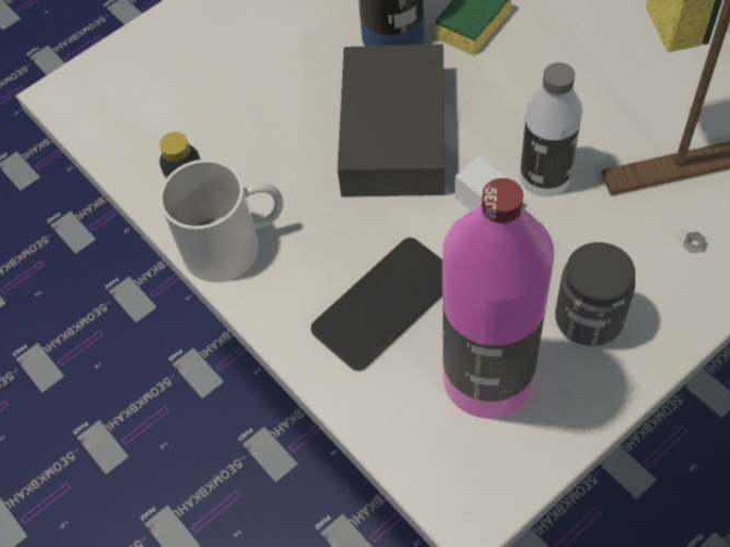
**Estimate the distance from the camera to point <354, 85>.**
About 117.4 cm.

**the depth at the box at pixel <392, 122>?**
About 114.3 cm.

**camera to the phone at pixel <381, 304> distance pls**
About 107.7 cm.

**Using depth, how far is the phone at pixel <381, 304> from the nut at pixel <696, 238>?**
About 33.3 cm.

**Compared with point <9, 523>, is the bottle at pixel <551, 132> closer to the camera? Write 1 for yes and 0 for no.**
1

